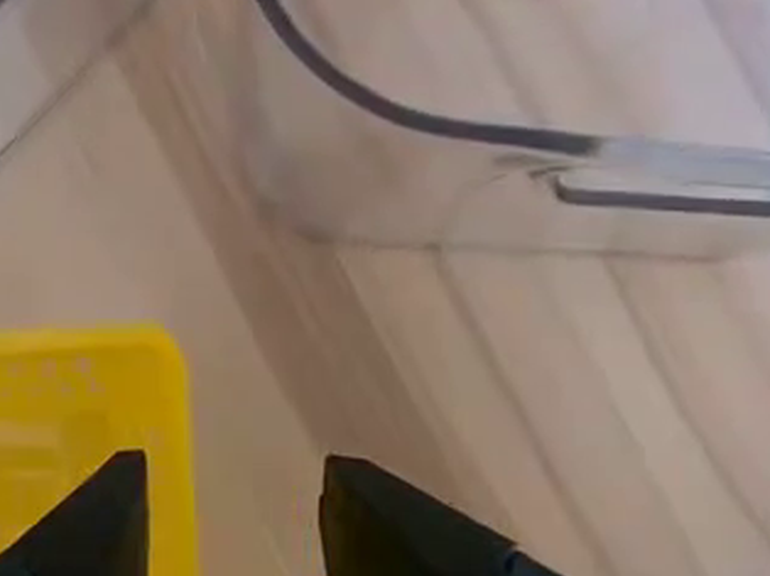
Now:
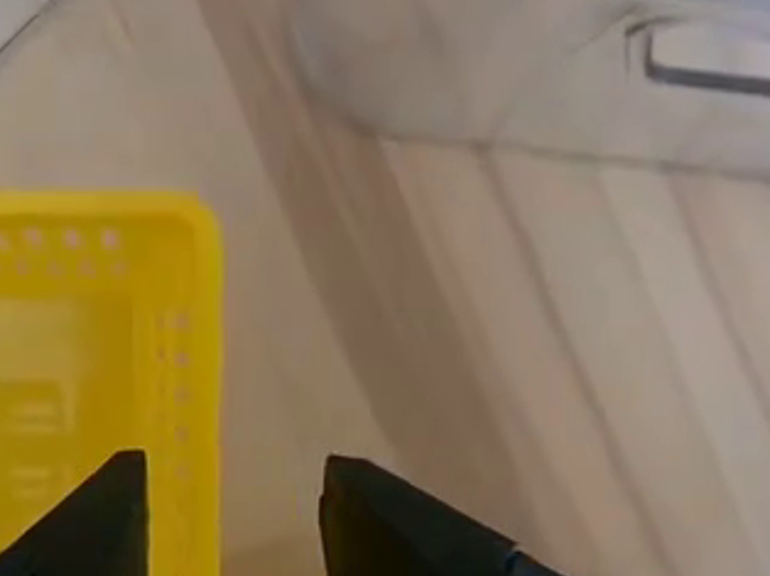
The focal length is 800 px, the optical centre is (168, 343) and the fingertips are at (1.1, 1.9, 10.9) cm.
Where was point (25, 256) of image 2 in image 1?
[6, 383]
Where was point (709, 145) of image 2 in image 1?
[639, 239]
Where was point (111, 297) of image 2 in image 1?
[87, 414]
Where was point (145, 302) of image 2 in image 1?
[120, 417]
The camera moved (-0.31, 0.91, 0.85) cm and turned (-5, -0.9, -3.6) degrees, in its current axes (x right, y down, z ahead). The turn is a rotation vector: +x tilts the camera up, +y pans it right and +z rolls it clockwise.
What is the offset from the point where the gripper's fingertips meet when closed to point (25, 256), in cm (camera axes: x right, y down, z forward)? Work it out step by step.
Match in image 1: (6, 383)
Lens distortion: small
Corrected for the turn = (6, 383) rotated by (5, 0.9, 3.6) degrees = (19, 303)
Shift in y = 303 - 256 = 47 px
Pixels from centre = 303 - 343 = -40 px
Depth = (focal length × move down - pixels from centre × move ahead) / shift = (800 × 0.91 - (-40) × 0.85) / 47 = (728 - (-34)) / 47 = 762 / 47 = 16.2 cm
Right of the camera = (x - centre x) × depth / focal length = (25 - 168) × 16.2 / 800 = -2.9 cm
Down from the camera = (y - centre y) × depth / focal length = (256 - 343) × 16.2 / 800 = -1.8 cm
From the fingertips = (right, down, depth) - fingertips = (-2.9, -1.8, 16.2) - (1.1, 1.9, 10.9) = (-4.0, -3.7, 5.3) cm
Between the fingers? no
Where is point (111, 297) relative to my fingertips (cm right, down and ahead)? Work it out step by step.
Match in image 1: (87, 414)
Lens distortion: small
Corrected for the turn = (87, 414) rotated by (5, 0.9, 3.6) degrees = (98, 339)
Shift in y = 339 - 297 = 42 px
Pixels from centre = 339 - 343 = -4 px
Depth = (focal length × move down - pixels from centre × move ahead) / shift = (800 × 0.91 - (-4) × 0.85) / 42 = (728 - (-3.4)) / 42 = 731.4 / 42 = 17.4 cm
Right of the camera = (x - centre x) × depth / focal length = (111 - 168) × 17.4 / 800 = -1.2 cm
Down from the camera = (y - centre y) × depth / focal length = (297 - 343) × 17.4 / 800 = -1.0 cm
From the fingertips = (right, down, depth) - fingertips = (-1.2, -1.0, 17.4) - (1.1, 1.9, 10.9) = (-2.3, -2.9, 6.5) cm
Between the fingers? no
